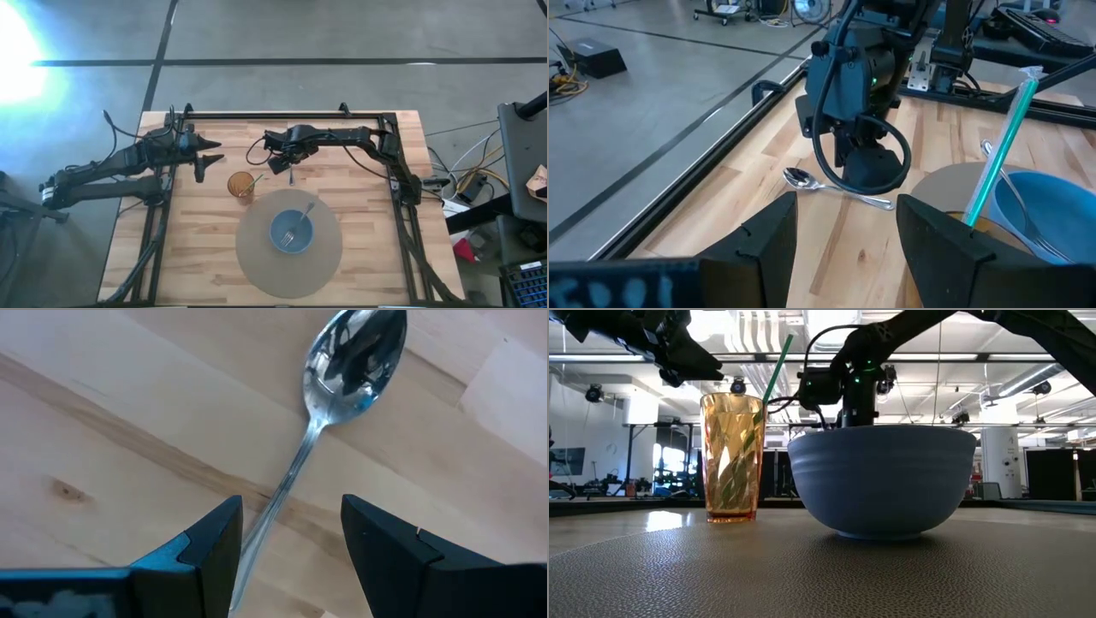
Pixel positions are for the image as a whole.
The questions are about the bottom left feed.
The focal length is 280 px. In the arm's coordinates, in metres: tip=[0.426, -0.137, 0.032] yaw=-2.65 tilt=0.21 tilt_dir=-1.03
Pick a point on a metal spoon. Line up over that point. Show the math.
Metal spoon: pixel (354, 352)
Spot straight below the gripper: (293, 486)
Error right in the picture ≈ 0.025 m
Error up in the picture ≈ 0.064 m
Picture right, in the arm's axes = (cos(yaw), sin(yaw)) = (cos(-2.65), sin(-2.65)) = (-0.882, -0.472)
Picture up, in the arm's axes = (-sin(yaw), cos(yaw)) = (0.472, -0.882)
Move = error right × picture right + error up × picture up = 0.025 × (-0.882, -0.472) + 0.064 × (0.472, -0.882) = (0.008, -0.068) m
New position = tip + move = (0.426, -0.137) + (0.008, -0.068) = (0.434, -0.205) m
Length of the move = √(0.008² + (-0.068)²) = 0.068 m
Lined up already (within 0.02 m)? 0.068 ≥ 0.02, so no
